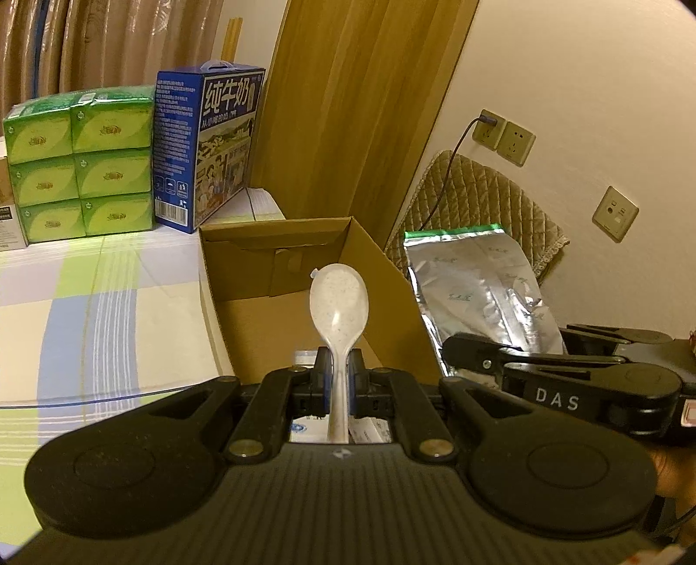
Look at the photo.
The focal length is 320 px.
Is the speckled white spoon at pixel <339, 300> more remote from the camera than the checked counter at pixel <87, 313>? no
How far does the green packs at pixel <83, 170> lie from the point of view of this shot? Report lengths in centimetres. 36.7 cm
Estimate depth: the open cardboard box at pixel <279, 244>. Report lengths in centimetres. 41.3 cm
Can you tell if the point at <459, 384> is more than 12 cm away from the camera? no
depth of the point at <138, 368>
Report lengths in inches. 12.7 in
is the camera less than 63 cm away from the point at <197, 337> yes
